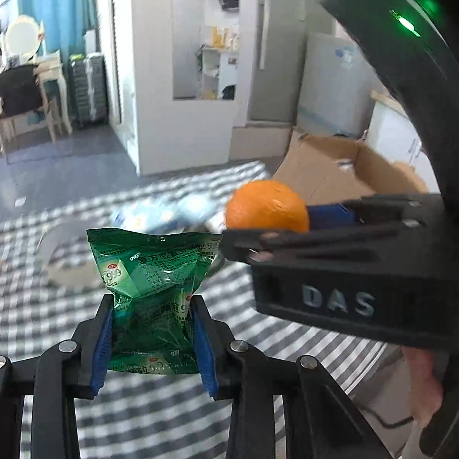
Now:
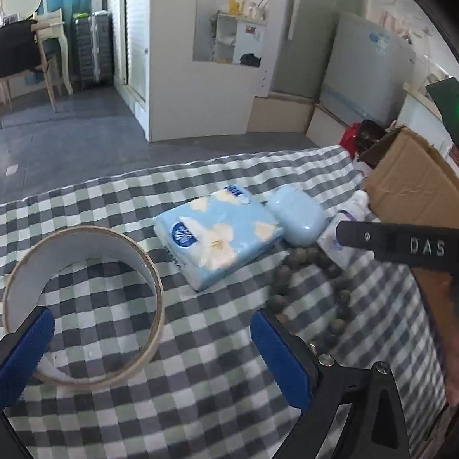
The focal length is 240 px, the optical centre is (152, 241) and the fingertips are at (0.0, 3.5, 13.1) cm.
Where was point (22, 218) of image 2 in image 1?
[31, 223]
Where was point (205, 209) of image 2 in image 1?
[134, 209]
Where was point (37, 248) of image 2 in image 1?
[51, 229]
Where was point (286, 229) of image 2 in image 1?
[182, 215]
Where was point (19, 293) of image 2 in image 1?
[44, 248]
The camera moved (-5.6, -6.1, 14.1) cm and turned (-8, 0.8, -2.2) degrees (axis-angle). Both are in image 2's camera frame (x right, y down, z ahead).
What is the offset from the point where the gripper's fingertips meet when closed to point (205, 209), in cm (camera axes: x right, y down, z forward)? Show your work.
Match in image 1: (134, 209)
Lens distortion: small
With the camera's turn undone = (134, 209) rotated by (8, -0.8, 2.2) degrees = (132, 173)
Shift in x = 132 - 205 = -73 px
Pixels from centre = 132 - 152 = -20 px
Depth = (focal length * move right - pixels from centre * move ahead) / shift = (240 * (-5.6) - (-20) * 14.1) / (-73) = (-1344 - (-282)) / (-73) = -1062 / (-73) = 14.5 cm
Right of the camera = (x - centre x) * depth / focal length = (205 - 152) * 14.5 / 240 = 3.2 cm
Down from the camera = (y - centre y) * depth / focal length = (209 - 241) * 14.5 / 240 = -1.9 cm
From the fingertips = (right, down, depth) - fingertips = (3.2, -1.9, 14.5) - (0.0, 3.5, 13.1) = (3.2, -5.4, 1.4) cm
Between the fingers? no
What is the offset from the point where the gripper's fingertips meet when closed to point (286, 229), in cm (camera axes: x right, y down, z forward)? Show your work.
Match in image 1: (182, 215)
Lens distortion: too large to triangulate
Depth by eye: about 14.9 cm
Right of the camera: about 9.4 cm
Down from the camera: about -0.8 cm
From the fingertips = (right, down, depth) - fingertips = (9.4, -0.8, 14.9) - (0.0, 3.5, 13.1) = (9.4, -4.3, 1.8) cm
Between the fingers? no
